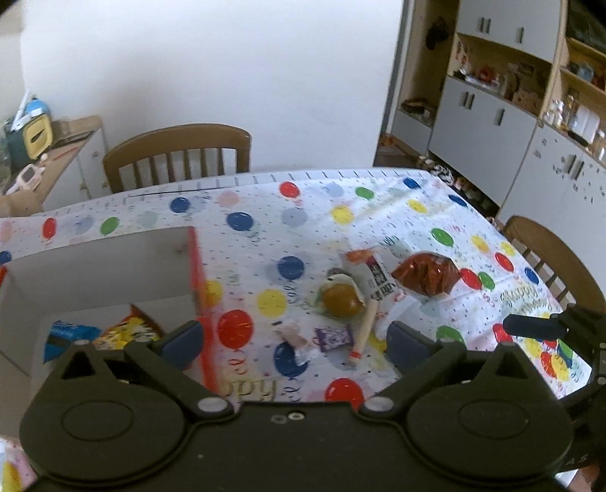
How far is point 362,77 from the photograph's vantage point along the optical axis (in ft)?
3.410

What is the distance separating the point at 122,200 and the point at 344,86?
1.018 m

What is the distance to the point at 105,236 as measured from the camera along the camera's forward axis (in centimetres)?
40.0

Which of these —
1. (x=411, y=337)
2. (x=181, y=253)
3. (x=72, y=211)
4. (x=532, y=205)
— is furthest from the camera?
(x=532, y=205)

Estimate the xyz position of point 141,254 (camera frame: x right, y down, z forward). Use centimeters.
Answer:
(-17.0, -0.3, 27.5)

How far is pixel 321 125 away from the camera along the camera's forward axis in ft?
3.813

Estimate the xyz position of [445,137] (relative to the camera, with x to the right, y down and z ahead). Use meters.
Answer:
(1.317, -1.069, 2.110)

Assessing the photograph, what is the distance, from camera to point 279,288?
36.0 centimetres

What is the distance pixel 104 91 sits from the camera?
2.429 feet

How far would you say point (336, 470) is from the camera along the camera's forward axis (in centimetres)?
4.1

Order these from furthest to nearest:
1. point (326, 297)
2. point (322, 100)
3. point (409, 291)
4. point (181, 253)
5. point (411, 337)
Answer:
point (322, 100)
point (409, 291)
point (326, 297)
point (181, 253)
point (411, 337)

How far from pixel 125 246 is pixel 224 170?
613 mm

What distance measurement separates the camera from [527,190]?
1.461m

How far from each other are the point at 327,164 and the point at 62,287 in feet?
4.090

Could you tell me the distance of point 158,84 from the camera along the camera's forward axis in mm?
819

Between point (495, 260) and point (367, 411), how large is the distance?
1.719 feet

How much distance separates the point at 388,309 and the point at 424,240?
205 millimetres

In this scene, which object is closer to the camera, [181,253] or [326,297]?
[181,253]

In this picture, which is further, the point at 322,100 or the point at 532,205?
the point at 532,205

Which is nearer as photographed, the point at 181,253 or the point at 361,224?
the point at 181,253

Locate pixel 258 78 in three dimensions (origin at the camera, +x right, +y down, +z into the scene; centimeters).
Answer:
(-15.4, -69.7, 93.5)

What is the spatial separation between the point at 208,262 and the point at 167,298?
82 mm

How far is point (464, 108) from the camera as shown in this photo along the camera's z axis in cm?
179.9
